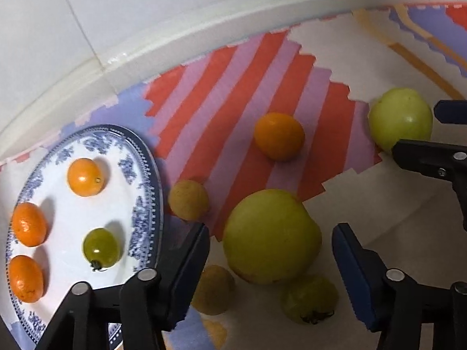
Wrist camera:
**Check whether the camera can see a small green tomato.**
Yep

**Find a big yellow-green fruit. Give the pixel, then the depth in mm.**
(x=271, y=237), 105 mm

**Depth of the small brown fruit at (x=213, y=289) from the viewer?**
I'd estimate 113 mm.

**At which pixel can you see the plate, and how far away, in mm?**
(x=145, y=209), 149 mm

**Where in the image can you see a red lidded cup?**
No red lidded cup in view, so I can't say.

